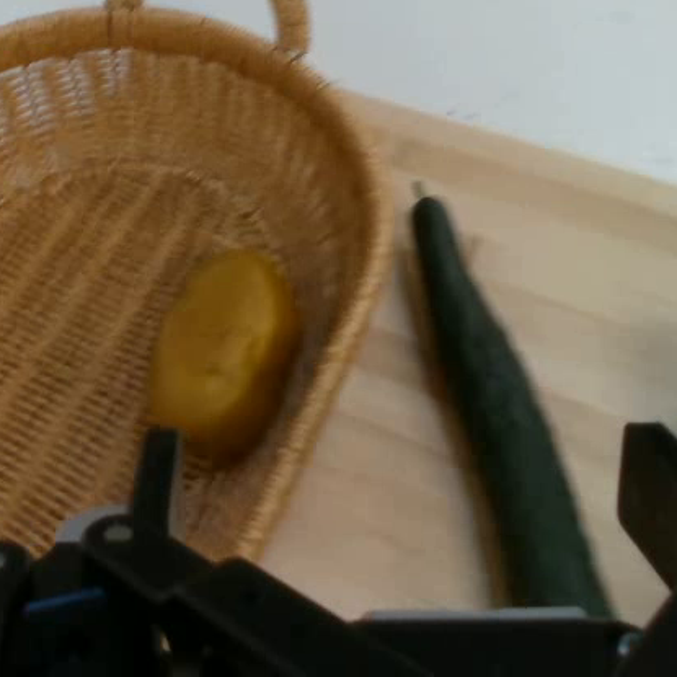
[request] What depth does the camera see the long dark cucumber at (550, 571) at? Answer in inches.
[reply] 14.4 inches from the camera.
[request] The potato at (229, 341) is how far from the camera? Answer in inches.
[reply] I'd say 15.6 inches.
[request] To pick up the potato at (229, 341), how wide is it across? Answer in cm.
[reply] Looks like 5.5 centimetres.
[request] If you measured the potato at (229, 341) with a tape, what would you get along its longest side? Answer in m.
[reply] It's about 0.090 metres long.
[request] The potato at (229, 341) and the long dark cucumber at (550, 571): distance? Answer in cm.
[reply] I'd say 14.7 centimetres.
